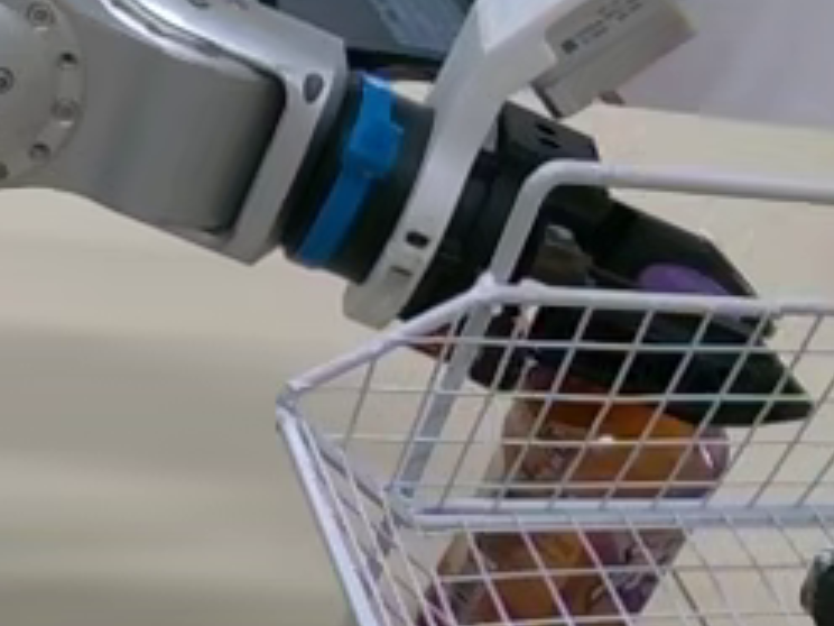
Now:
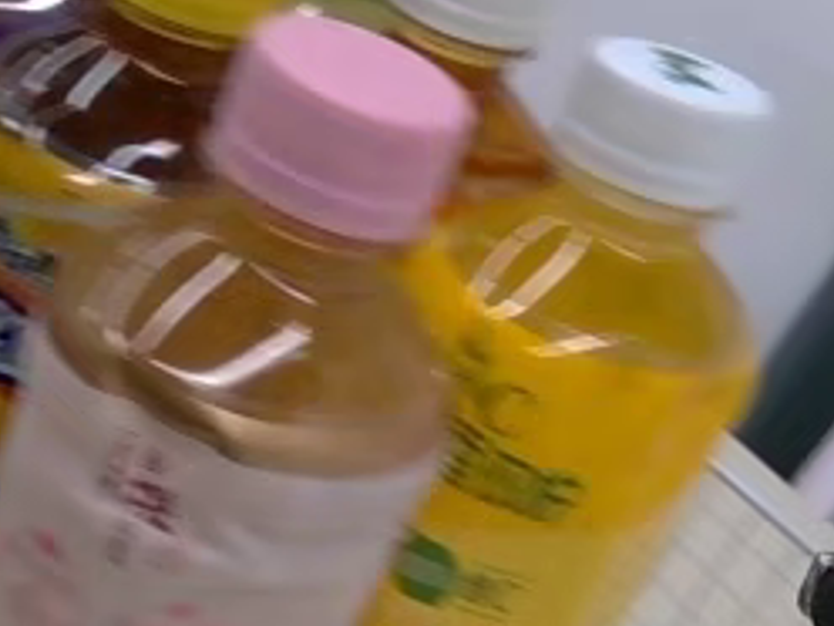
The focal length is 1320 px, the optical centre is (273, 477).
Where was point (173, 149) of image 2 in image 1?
out of view
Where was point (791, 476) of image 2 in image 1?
out of view
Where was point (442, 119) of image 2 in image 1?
out of view
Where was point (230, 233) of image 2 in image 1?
out of view
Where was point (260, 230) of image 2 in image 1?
out of view
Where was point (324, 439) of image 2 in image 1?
out of view
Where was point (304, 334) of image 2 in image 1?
out of view
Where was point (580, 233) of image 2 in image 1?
out of view
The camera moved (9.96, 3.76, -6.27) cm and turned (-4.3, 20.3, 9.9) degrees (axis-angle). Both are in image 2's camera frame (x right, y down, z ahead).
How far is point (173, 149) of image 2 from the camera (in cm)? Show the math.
In image 1: out of view, so can't triangulate
Depth ~ 23.1 cm
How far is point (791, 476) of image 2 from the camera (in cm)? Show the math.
In image 1: out of view, so can't triangulate
Depth ~ 89.8 cm
